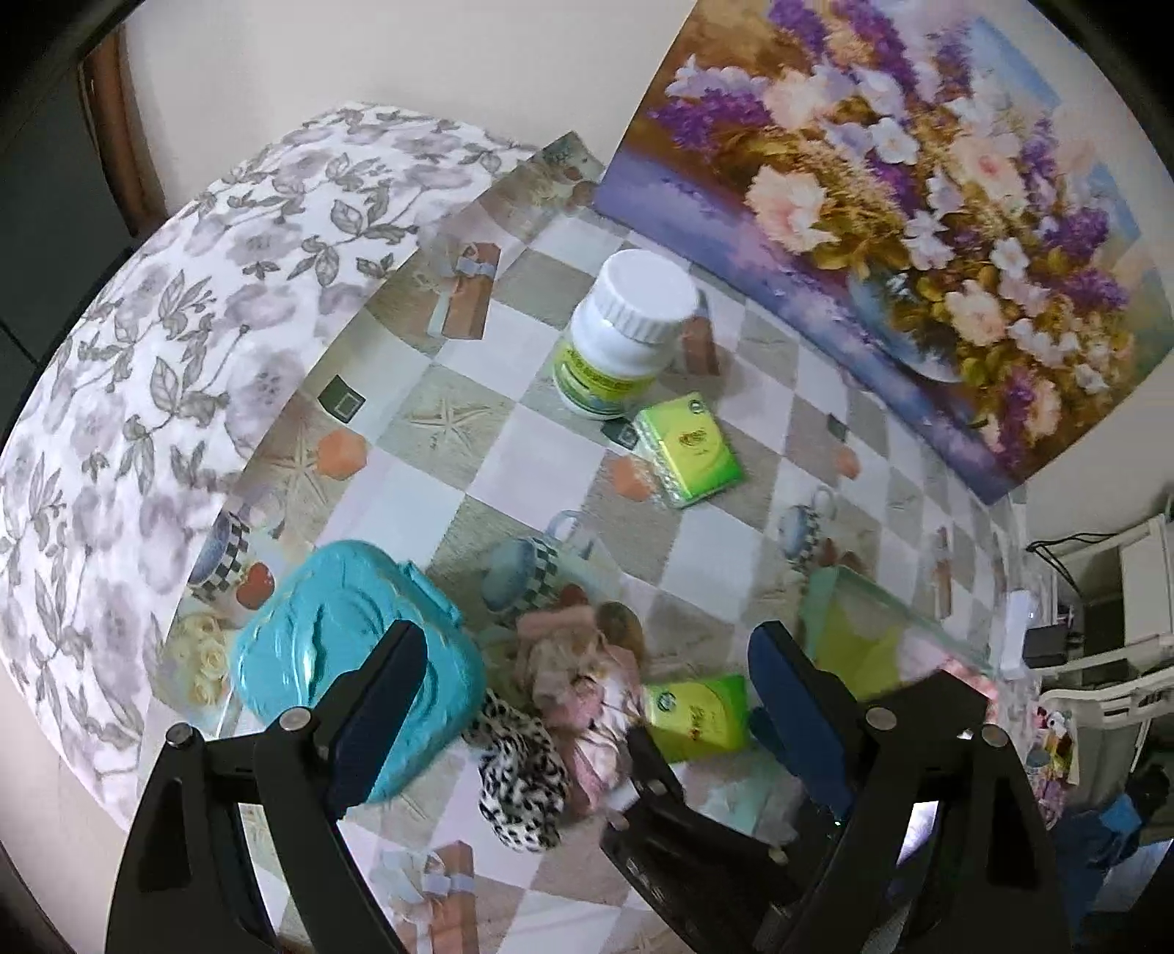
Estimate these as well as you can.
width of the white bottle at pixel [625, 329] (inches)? Approx. 2.2 inches
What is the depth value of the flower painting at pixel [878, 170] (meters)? Approx. 0.224 meters
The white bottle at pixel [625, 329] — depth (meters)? Approx. 0.200 meters
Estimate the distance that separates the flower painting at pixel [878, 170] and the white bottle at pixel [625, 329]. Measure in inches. Approx. 11.1 inches
